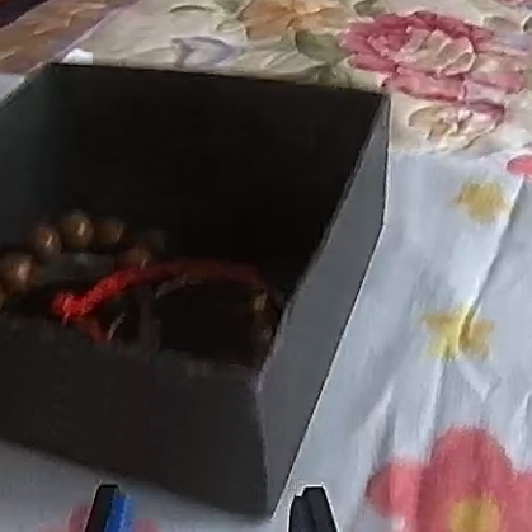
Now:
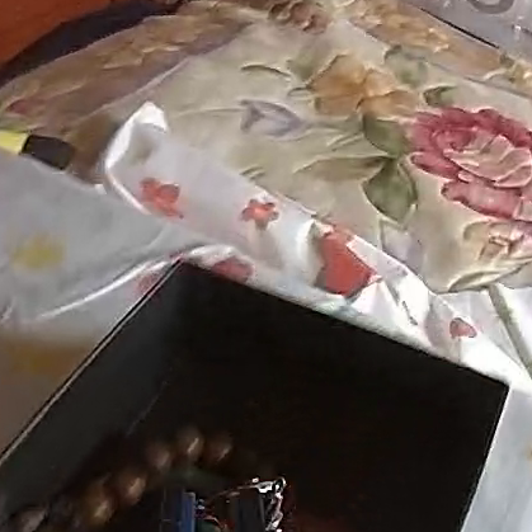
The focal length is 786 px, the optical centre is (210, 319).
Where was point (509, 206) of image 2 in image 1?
[453, 90]
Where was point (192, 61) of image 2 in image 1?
[119, 13]
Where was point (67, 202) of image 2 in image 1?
out of view
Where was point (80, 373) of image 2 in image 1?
out of view
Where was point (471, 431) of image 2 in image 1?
[359, 147]
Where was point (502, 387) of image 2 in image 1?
[380, 95]
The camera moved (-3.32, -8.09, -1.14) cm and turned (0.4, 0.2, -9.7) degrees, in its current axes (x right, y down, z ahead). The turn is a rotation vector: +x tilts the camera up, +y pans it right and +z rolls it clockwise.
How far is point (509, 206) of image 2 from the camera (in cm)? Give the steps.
Same point in image 1: (453, 90)
Lens distortion: too large to triangulate
Estimated depth ≈ 91.0 cm
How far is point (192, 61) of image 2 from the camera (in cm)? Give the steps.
Same point in image 1: (119, 13)
Lens distortion: too large to triangulate
Estimated depth ≈ 106.3 cm
